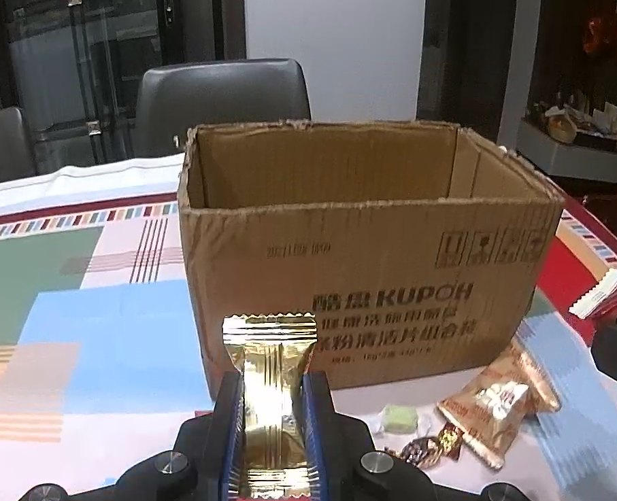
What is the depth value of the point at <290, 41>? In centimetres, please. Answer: Around 122.4 cm.
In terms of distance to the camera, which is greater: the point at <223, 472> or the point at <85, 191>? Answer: The point at <85, 191>.
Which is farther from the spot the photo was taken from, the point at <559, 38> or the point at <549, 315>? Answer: The point at <559, 38>.
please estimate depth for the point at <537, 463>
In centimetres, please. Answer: Around 23.8 cm.
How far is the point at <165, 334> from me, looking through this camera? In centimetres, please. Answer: Around 33.0 cm.
